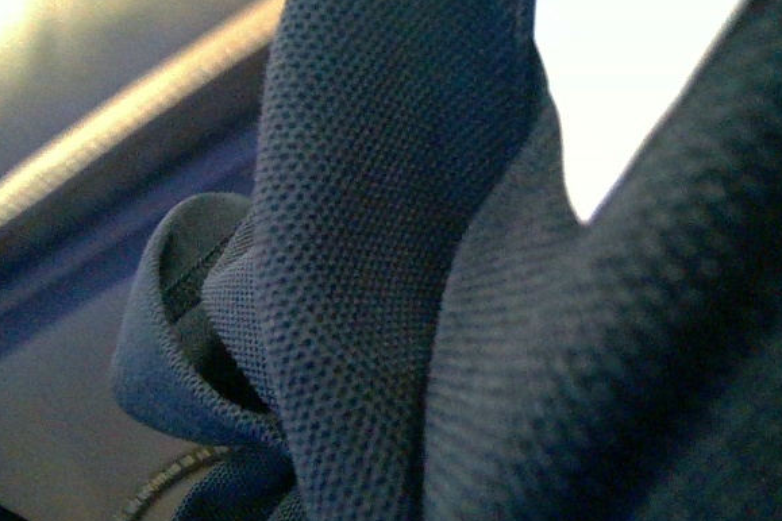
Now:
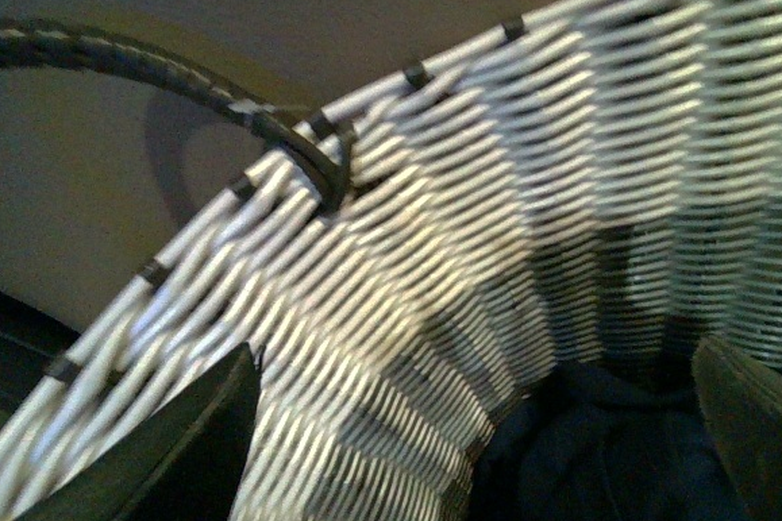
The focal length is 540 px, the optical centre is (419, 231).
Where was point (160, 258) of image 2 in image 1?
out of view
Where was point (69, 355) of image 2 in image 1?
out of view
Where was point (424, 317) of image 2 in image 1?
out of view
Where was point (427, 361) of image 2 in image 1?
out of view
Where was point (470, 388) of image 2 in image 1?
out of view
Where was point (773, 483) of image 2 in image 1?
on the gripper
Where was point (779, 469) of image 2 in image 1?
on the gripper
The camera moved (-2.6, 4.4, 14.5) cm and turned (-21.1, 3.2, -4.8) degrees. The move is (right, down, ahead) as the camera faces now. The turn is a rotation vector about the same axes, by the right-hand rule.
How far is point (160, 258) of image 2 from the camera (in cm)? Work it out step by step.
In image 1: out of view, so can't triangulate
Depth by eye ≈ 15.7 cm
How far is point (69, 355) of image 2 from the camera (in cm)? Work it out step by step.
In image 1: out of view, so can't triangulate
Depth by eye ≈ 14.4 cm
